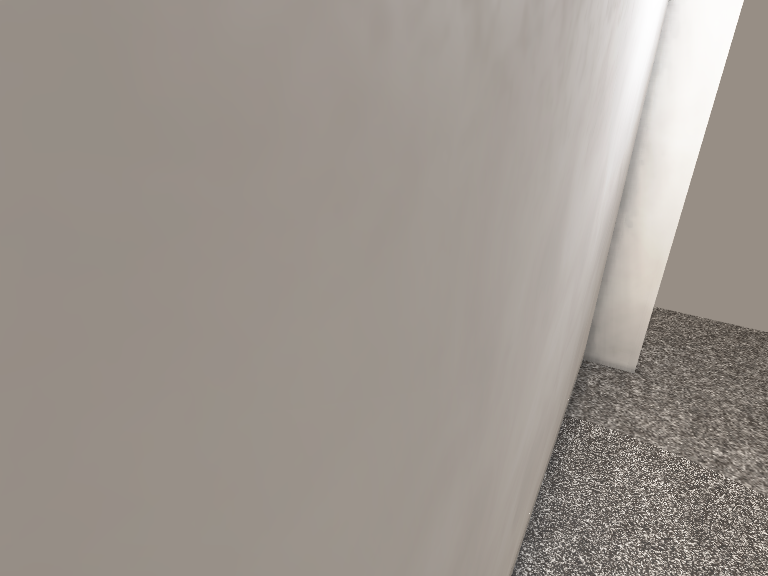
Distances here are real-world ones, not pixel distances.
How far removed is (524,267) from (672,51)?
202.6 centimetres

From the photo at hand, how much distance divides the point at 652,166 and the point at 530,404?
1740 millimetres

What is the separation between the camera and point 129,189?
123 mm

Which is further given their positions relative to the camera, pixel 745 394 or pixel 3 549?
pixel 745 394

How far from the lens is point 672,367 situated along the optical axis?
277.1 centimetres

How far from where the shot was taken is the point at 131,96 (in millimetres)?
118

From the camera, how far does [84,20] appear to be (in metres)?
0.105

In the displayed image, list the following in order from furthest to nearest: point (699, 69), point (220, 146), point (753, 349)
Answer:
point (753, 349) > point (699, 69) > point (220, 146)

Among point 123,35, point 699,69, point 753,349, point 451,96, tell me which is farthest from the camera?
point 753,349

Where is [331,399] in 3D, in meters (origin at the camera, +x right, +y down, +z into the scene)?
(-0.024, 0.050, 0.243)

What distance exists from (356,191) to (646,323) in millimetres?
2698

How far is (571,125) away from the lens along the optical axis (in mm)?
673

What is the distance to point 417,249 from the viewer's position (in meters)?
0.295

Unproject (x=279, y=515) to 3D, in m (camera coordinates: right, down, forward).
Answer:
(-0.044, 0.095, 0.225)

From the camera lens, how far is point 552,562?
1.741 metres

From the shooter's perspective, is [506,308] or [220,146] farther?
[506,308]

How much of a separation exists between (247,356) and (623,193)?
2537 mm

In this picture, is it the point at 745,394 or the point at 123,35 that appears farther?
the point at 745,394

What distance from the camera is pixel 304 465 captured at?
23.4 cm

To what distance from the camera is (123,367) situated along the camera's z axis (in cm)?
13.3

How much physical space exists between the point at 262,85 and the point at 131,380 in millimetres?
89

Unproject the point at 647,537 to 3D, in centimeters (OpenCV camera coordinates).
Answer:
(90.2, 85.4, 183.9)

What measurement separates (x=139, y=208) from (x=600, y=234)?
174.4 centimetres
